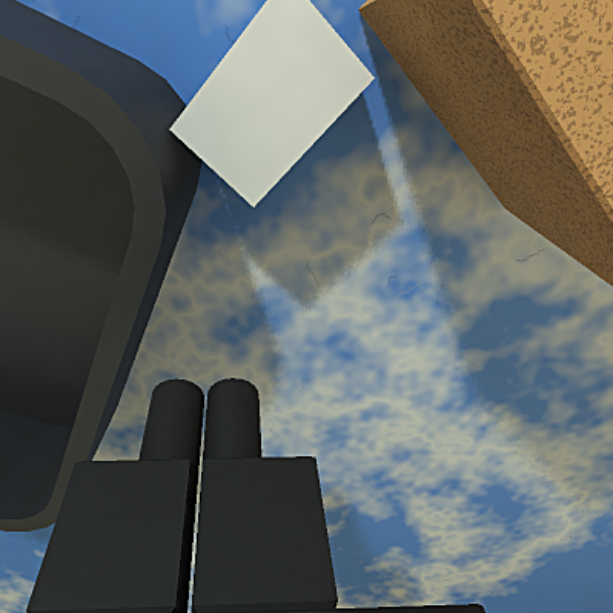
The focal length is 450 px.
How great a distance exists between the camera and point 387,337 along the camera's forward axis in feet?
0.62

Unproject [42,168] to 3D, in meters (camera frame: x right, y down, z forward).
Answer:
(-0.089, -0.047, 0.146)

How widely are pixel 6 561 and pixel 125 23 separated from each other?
305 millimetres

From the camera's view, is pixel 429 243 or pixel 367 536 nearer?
pixel 429 243

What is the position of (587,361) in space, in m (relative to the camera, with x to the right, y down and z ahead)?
(0.114, 0.023, 0.198)

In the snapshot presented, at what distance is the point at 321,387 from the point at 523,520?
14.0 centimetres

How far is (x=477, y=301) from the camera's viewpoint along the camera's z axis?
182 mm

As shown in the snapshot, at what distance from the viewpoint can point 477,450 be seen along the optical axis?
0.22m

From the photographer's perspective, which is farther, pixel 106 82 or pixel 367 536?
pixel 367 536

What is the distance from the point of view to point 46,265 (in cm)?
16.3

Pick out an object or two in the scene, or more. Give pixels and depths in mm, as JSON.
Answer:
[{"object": "block", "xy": [272, 94], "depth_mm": 114}]

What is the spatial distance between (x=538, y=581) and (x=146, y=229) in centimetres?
30.3

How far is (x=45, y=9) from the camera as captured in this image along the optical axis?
0.421 ft

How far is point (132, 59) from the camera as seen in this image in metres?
0.13

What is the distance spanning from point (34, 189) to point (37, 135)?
0.02 meters

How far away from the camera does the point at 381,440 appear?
0.22 meters

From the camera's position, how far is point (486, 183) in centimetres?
16.0
